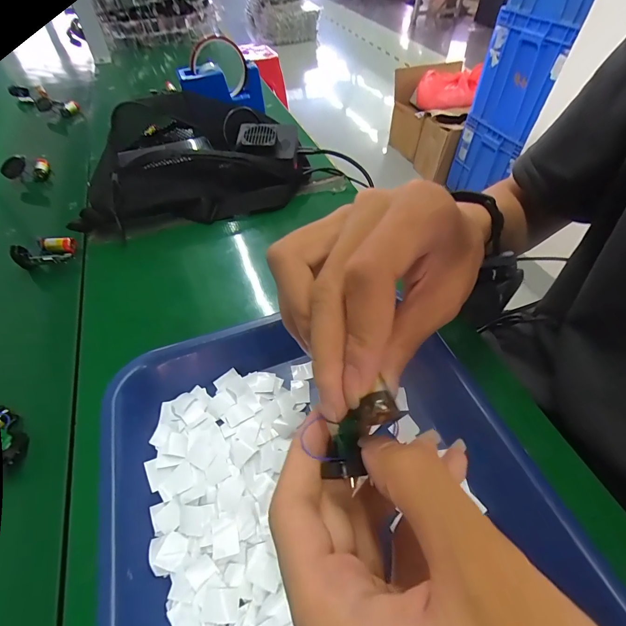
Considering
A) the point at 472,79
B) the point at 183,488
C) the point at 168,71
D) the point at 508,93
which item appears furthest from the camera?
the point at 472,79

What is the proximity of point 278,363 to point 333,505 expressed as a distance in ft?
0.535

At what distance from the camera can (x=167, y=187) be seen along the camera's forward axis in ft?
1.355

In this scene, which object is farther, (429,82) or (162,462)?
(429,82)

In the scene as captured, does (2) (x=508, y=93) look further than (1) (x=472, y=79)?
No

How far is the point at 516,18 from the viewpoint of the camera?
49.48 inches

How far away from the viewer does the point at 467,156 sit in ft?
5.362

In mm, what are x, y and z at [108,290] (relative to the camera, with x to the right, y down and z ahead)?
(-226, -25, 372)

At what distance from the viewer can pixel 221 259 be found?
381 millimetres

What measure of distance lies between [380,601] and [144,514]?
0.174 m

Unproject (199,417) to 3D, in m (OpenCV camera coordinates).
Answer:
(-0.087, 0.080, 0.259)

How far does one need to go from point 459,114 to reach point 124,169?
184.8 cm

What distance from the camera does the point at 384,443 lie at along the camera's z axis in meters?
0.125

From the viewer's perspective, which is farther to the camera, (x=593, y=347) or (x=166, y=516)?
(x=593, y=347)

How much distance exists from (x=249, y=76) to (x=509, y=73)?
1.261 meters

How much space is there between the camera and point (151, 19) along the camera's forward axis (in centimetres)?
85.1

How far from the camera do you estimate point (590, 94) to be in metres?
0.243

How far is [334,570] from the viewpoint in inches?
3.80

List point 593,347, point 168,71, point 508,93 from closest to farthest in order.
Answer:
point 593,347 → point 168,71 → point 508,93

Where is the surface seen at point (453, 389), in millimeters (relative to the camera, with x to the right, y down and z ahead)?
(99, 53, 237)

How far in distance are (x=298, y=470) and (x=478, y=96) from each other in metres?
1.855

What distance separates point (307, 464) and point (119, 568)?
136 millimetres

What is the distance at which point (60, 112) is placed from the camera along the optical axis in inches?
24.53
